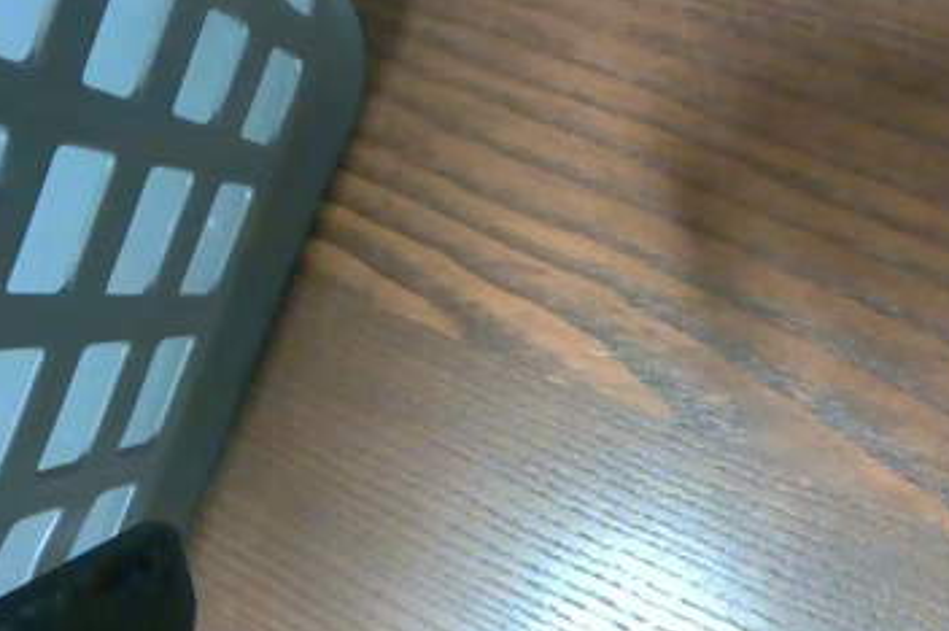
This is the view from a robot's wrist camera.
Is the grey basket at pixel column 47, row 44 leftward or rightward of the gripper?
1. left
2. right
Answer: 1.
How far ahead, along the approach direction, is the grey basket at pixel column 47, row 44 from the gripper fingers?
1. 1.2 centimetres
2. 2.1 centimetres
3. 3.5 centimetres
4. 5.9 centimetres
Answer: 4.
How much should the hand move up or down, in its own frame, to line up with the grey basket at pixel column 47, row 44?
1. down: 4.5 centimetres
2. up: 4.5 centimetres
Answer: 2.
